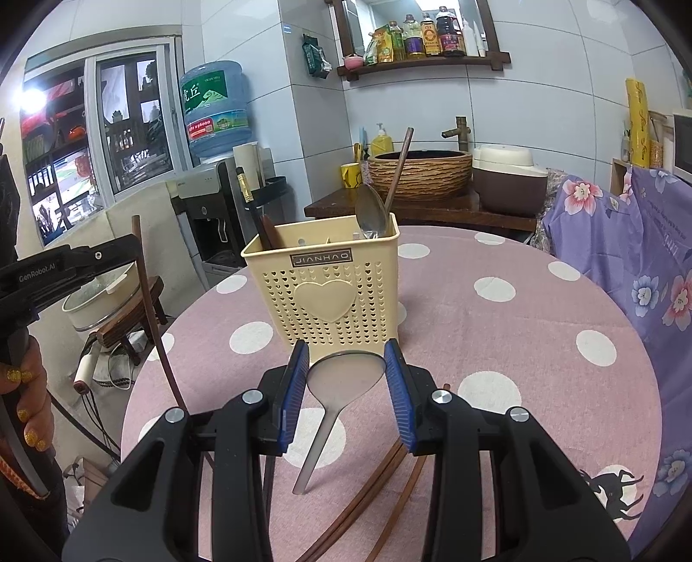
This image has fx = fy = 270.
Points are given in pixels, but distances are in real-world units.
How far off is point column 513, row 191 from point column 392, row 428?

650 mm

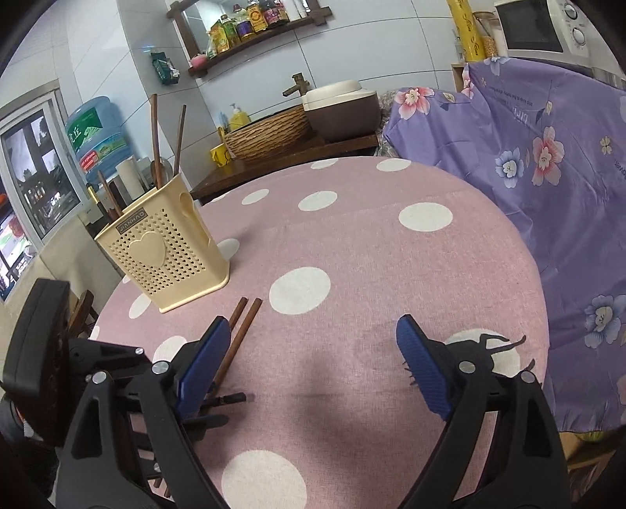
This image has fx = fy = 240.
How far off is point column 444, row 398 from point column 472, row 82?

1067 mm

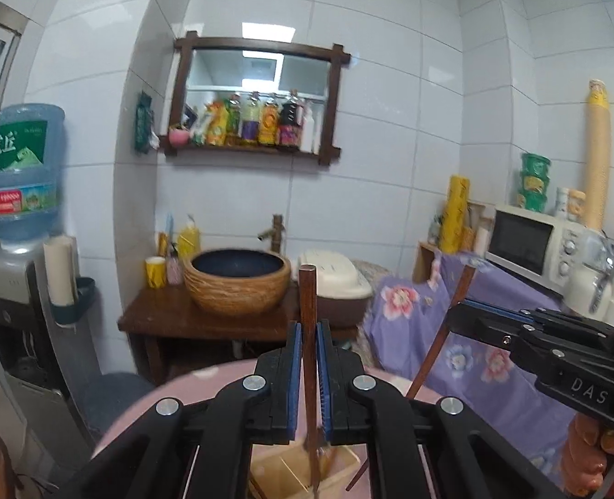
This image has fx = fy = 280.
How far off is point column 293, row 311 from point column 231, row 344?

355 mm

